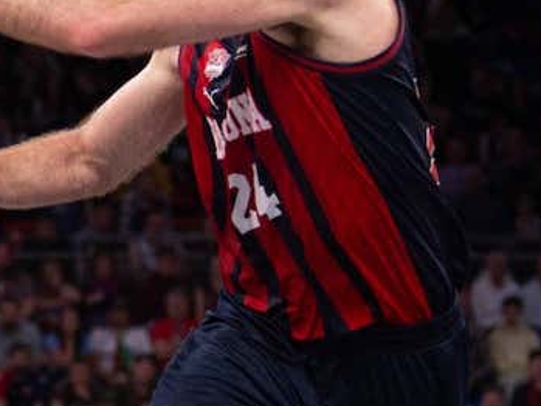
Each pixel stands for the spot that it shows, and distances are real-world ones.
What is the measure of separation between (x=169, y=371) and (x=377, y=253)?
61 centimetres

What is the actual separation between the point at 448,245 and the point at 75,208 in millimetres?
15053

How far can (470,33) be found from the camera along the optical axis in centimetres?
2484

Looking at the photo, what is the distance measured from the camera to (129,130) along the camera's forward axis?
6.02m

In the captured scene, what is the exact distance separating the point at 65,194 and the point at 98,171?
12 centimetres

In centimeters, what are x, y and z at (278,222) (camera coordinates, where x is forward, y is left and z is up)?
(578, -2, -5)

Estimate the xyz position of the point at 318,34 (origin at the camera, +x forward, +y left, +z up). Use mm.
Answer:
(5657, -116, 410)

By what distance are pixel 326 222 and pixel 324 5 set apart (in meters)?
0.55

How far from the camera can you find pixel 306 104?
18.7 feet

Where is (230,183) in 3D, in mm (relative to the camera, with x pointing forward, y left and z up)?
(5850, 102, 49)

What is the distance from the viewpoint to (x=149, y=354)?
18.6 metres

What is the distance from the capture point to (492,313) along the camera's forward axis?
774 inches

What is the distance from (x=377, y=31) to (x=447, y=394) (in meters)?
0.96

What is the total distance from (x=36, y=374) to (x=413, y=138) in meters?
12.7

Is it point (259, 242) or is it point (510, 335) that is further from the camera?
point (510, 335)

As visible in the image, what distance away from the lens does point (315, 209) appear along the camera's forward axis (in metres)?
5.74

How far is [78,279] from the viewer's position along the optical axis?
19.9 meters

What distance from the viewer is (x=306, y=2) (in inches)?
217

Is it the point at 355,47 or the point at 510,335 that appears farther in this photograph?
the point at 510,335

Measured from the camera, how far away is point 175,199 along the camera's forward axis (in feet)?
71.9
